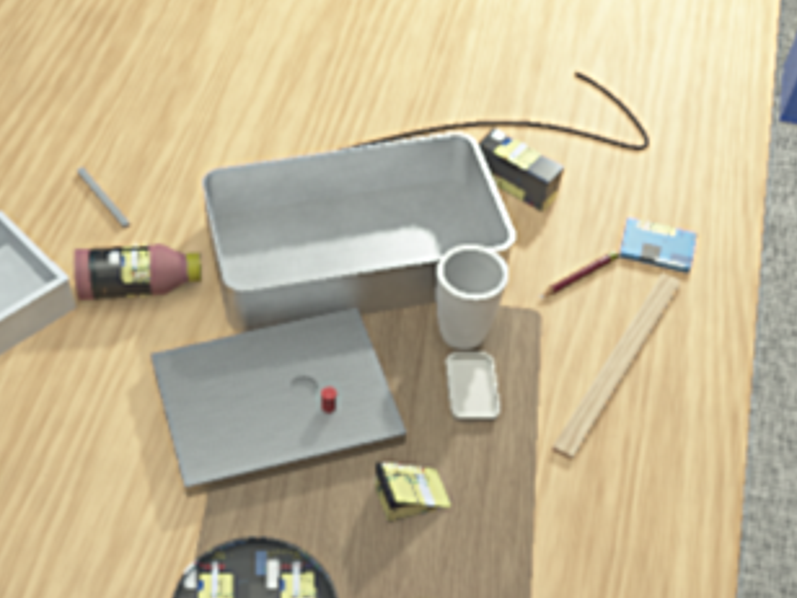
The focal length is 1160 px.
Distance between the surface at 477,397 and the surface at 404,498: 15.5 centimeters
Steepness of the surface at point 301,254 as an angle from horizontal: 0°
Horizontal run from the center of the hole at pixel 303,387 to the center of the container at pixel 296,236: 19.7 centimeters
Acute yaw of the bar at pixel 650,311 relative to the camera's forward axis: 27°
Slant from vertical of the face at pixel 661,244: 89°
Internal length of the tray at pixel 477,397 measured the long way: 7.3 centimeters
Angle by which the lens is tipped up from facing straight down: 40°
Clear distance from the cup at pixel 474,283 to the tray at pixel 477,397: 1.0 centimeters
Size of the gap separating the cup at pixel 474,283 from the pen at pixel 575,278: 6.8 centimeters
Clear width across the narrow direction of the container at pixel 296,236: 16.4 centimeters
